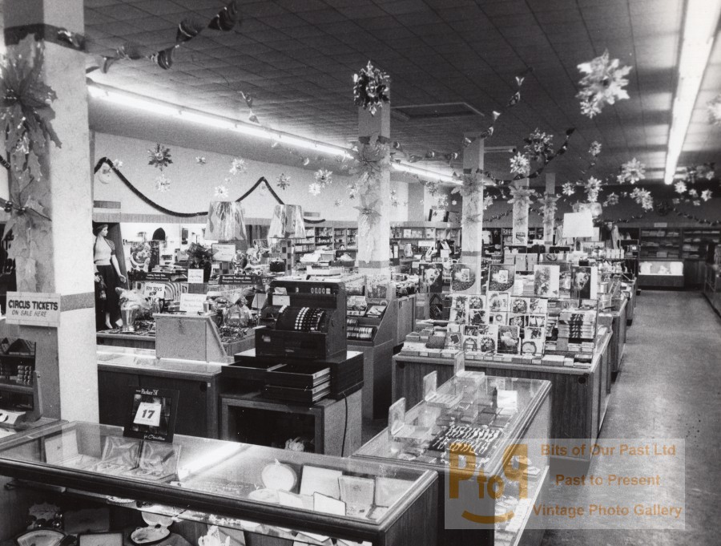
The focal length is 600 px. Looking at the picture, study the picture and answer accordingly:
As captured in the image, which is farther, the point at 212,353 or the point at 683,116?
the point at 683,116

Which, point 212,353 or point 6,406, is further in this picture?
point 212,353

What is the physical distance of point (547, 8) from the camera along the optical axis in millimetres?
5988

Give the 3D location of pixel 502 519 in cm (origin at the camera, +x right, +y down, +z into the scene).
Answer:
(71, 123, 301)

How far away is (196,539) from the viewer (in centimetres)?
270

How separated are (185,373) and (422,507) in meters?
2.59

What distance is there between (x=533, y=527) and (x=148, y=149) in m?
13.0

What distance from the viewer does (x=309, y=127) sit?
1318 cm

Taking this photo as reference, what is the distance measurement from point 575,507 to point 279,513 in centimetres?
325

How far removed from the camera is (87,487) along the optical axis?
7.30 feet

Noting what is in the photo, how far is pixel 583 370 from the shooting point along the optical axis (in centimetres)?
498

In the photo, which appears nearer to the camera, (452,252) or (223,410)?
(223,410)

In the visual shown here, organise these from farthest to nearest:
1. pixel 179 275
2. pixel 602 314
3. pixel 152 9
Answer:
pixel 179 275 → pixel 602 314 → pixel 152 9

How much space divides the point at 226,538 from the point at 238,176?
614 inches

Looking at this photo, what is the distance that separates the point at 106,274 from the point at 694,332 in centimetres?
1162

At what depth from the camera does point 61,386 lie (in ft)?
10.4

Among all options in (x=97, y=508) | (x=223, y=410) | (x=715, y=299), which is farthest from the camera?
(x=715, y=299)

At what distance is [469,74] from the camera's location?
855 cm

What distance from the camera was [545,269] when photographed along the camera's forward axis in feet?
19.0

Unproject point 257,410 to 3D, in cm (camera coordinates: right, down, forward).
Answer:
(-73, 97, 424)

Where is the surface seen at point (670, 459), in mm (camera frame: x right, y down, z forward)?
(2796, 1681, 5414)

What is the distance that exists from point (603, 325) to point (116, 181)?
10699 millimetres

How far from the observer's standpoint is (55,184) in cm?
313
